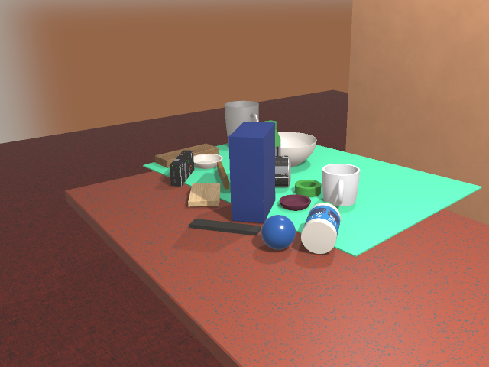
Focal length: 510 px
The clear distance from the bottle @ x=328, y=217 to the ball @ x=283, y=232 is 0.4 inches.
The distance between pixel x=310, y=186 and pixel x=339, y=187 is 4.1 inches.
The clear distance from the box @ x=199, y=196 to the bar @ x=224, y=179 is 0.3 inches.
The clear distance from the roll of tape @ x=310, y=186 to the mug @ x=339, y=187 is 0.5 inches.
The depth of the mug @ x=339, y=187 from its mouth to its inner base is 2.4 inches.
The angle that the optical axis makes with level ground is 20°.
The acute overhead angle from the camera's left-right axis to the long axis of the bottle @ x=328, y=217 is 75°.
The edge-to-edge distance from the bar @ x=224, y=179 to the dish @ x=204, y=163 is 0.4 inches.
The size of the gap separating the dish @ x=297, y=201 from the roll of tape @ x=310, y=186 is 0.7 inches.
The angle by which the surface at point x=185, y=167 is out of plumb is 0°.
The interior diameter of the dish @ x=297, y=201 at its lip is 2.1 inches.
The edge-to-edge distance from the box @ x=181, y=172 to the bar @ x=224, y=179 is 2.2 inches.
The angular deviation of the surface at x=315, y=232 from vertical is 0°.
